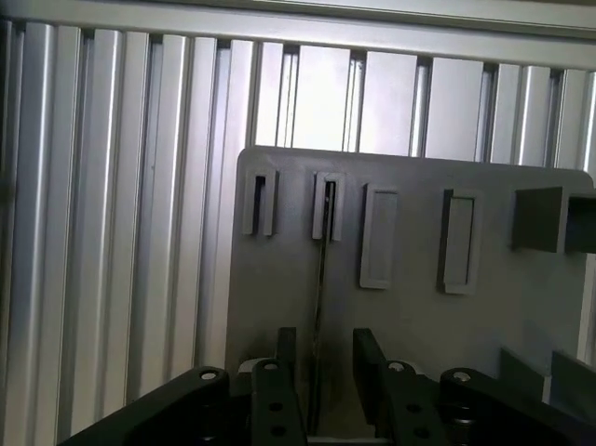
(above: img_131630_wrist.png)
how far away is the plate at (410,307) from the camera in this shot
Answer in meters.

The depth is 0.212 m.

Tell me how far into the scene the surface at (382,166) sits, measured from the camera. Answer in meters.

Close to 0.210 m.

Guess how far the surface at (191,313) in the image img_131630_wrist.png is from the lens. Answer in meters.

About 0.218 m.

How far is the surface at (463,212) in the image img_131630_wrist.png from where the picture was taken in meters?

The surface at (463,212) in the image img_131630_wrist.png sits about 0.204 m away.

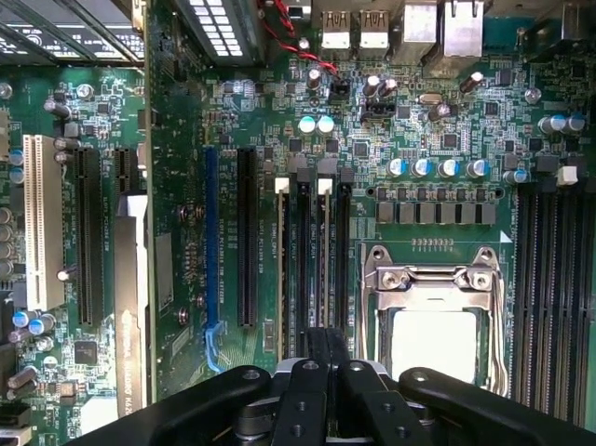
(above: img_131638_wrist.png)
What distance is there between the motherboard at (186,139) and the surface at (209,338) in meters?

It's about 0.097 m.

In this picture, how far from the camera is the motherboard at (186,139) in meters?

Approximately 0.151 m.

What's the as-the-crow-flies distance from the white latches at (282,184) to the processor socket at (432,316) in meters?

0.101 m

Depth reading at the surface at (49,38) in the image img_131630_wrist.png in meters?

The depth is 0.213 m.

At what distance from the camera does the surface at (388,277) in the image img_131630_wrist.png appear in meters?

Its depth is about 0.204 m.

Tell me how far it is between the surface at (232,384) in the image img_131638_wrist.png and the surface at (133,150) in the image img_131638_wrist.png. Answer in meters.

Just about 0.136 m.

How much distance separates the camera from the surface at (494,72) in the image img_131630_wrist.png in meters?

Somewhere near 0.220 m.

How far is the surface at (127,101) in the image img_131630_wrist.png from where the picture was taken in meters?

The camera is 0.215 m from the surface at (127,101) in the image img_131630_wrist.png.

